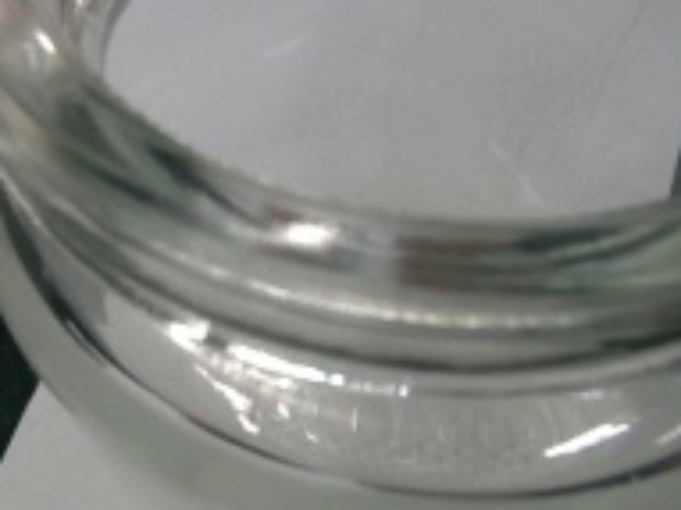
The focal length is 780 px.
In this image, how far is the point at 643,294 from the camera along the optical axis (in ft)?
0.21

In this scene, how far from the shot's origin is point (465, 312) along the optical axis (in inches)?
2.50

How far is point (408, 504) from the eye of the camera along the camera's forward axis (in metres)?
0.07

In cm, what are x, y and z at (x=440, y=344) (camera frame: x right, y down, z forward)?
(0.8, 0.7, 6.5)

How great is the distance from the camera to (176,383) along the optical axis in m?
0.07

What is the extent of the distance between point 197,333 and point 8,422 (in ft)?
0.11

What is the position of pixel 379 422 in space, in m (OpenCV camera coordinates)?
(0.003, 0.014, 0.068)

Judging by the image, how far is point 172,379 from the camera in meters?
0.07

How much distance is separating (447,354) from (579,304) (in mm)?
12

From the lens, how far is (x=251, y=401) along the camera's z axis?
0.230ft

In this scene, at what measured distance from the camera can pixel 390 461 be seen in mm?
69

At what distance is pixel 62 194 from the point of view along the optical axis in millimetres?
70

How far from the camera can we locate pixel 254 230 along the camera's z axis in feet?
0.21

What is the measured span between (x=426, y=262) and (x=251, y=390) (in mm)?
20

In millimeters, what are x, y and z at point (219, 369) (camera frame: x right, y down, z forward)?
(-11, 10, 70)
